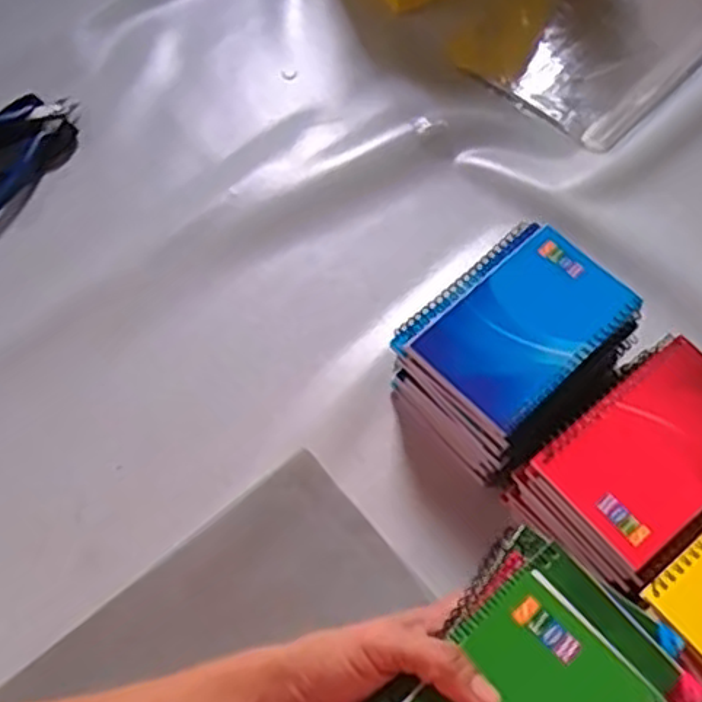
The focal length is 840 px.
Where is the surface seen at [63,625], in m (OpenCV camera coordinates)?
(-0.169, 0.161, 0.508)

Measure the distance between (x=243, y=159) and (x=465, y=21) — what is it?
0.240 metres

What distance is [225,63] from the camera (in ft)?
2.300

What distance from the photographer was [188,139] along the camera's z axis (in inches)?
26.21

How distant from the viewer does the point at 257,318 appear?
0.596m

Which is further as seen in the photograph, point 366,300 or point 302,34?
point 302,34

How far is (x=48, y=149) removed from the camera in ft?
2.147

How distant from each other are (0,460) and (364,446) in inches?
9.51

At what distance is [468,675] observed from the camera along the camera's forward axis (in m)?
0.356

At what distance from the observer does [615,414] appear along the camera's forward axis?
1.629 ft

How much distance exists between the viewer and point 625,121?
66.2cm

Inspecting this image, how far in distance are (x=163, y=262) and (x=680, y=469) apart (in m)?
0.380

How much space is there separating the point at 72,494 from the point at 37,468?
0.032 m

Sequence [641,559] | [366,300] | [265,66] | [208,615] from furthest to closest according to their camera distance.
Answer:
[265,66]
[366,300]
[208,615]
[641,559]

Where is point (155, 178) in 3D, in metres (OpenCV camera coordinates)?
(-0.152, -0.134, 0.652)

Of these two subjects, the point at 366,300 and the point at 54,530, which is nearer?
the point at 54,530

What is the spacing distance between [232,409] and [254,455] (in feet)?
0.116

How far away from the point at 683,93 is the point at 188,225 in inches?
16.40

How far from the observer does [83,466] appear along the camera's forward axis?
55.7cm

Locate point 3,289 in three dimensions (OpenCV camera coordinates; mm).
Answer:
(-256, -46, 625)

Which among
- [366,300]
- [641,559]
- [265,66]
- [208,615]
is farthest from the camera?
[265,66]

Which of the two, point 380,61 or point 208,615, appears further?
point 380,61

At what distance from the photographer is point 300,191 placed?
0.646 metres
